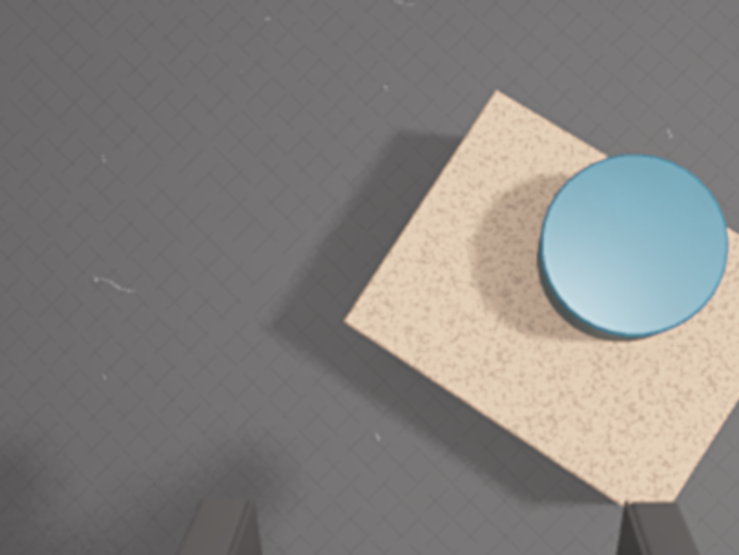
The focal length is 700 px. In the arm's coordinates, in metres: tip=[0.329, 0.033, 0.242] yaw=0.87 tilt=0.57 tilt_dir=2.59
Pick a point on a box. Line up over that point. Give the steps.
Box: pixel (535, 360)
Spot straight below the gripper: (474, 468)
Gap right in the image ≈ 0.023 m
Gap up in the image ≈ 0.042 m
Image right, in the arm's axes = (cos(yaw), sin(yaw)) = (cos(0.87), sin(0.87)) = (0.645, 0.764)
Image up, in the arm's axes = (-sin(yaw), cos(yaw)) = (-0.764, 0.645)
Move = gap right × image right + gap up × image up = 0.023 × (0.645, 0.764) + 0.042 × (-0.764, 0.645) = (-0.017, 0.045) m
New position = tip + move = (0.329, 0.033) + (-0.017, 0.045) = (0.312, 0.078) m
Distance to move = √((-0.017)² + 0.045²) = 0.048 m
Already lined up (within 0.02 m)? 0.048 ≥ 0.02, so no
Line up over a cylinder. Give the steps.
Cylinder: pixel (632, 249)
Spot straight below the gripper: (474, 468)
Gap right in the image ≈ 0.053 m
Gap up in the image ≈ 0.076 m
Image right, in the arm's axes = (cos(yaw), sin(yaw)) = (cos(0.87), sin(0.87)) = (0.645, 0.764)
Image up, in the arm's axes = (-sin(yaw), cos(yaw)) = (-0.764, 0.645)
Move = gap right × image right + gap up × image up = 0.053 × (0.645, 0.764) + 0.076 × (-0.764, 0.645) = (-0.024, 0.090) m
New position = tip + move = (0.329, 0.033) + (-0.024, 0.090) = (0.305, 0.123) m
Distance to move = √((-0.024)² + 0.090²) = 0.093 m
Already lined up (within 0.02 m)? 0.093 ≥ 0.02, so no
